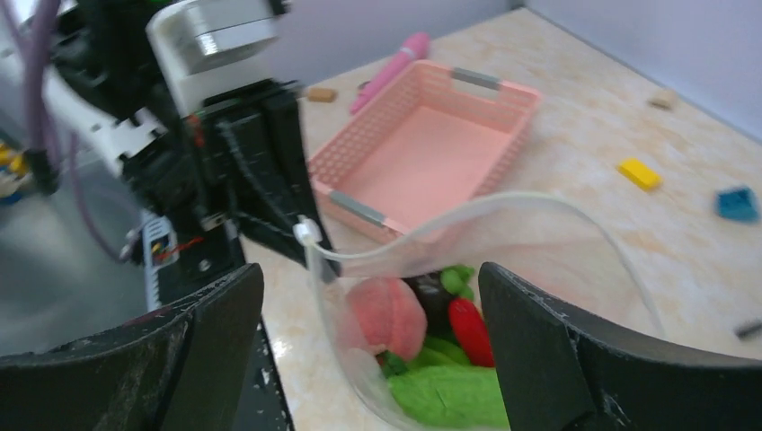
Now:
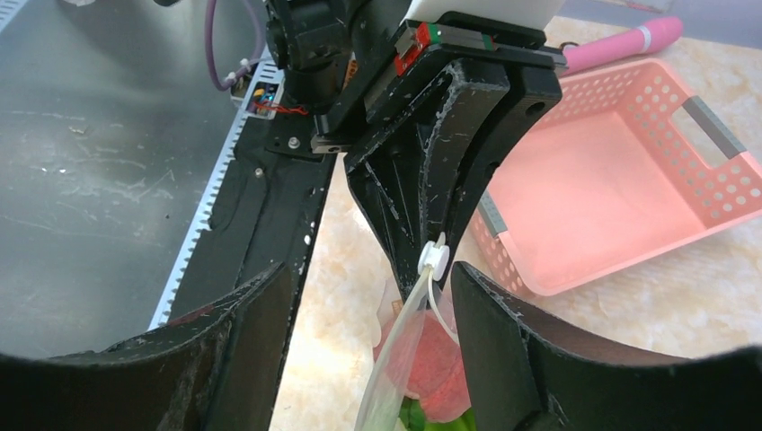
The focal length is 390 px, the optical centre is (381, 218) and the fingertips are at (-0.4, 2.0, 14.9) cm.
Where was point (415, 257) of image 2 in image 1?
[296, 239]
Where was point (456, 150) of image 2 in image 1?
[267, 163]
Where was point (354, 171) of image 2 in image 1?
[241, 224]
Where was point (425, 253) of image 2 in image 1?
[297, 231]
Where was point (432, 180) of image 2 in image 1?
[268, 189]
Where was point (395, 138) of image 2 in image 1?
[239, 179]
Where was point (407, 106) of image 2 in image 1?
[223, 160]
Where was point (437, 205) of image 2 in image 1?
[284, 202]
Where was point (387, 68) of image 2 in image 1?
[198, 149]
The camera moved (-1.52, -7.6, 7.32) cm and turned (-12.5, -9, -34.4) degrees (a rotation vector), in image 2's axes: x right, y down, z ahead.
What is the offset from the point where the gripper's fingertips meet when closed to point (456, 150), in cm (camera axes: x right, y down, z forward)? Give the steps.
Match in image 1: (267, 163)
Lens distortion: small
Without the rotation = (267, 163) rotated by (12.5, 9, 34.4) degrees = (400, 39)
Disparity in y = 39 - 150 = -111 px
Pixels from centre = 39 - 218 = -179 px
Depth = (focal length * move down - pixels from centre * move ahead) / disparity = (390 * (-7.6) - (-179) * 7.32) / (-111) = (-2964 - (-1310.28)) / (-111) = -1653.72 / (-111) = 14.9 cm
Right of the camera = (x - centre x) * depth / focal length = (456 - 381) * 14.9 / 390 = 2.9 cm
Down from the camera = (y - centre y) * depth / focal length = (150 - 218) * 14.9 / 390 = -2.6 cm
Offset = (right, down, depth) - fingertips = (2.9, -2.6, 14.9) - (-0.4, 2.0, 14.9) = (3.3, -4.6, 0.0) cm
Between the fingers? no
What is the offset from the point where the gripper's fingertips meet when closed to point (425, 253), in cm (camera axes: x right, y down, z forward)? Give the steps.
Match in image 1: (297, 231)
Lens distortion: small
Without the rotation = (297, 231) rotated by (12.5, 9, 34.4) degrees = (387, 118)
Disparity in y = 118 - 253 = -135 px
Pixels from centre = 118 - 218 = -100 px
Depth = (focal length * move down - pixels from centre * move ahead) / disparity = (390 * (-7.6) - (-100) * 7.32) / (-135) = (-2964 - (-732)) / (-135) = -2232 / (-135) = 16.5 cm
Right of the camera = (x - centre x) * depth / focal length = (425 - 381) * 16.5 / 390 = 1.9 cm
Down from the camera = (y - centre y) * depth / focal length = (253 - 218) * 16.5 / 390 = 1.5 cm
Offset = (right, down, depth) - fingertips = (1.9, 1.5, 16.5) - (-0.4, 2.0, 14.9) = (2.3, -0.5, 1.6) cm
Between the fingers? maybe
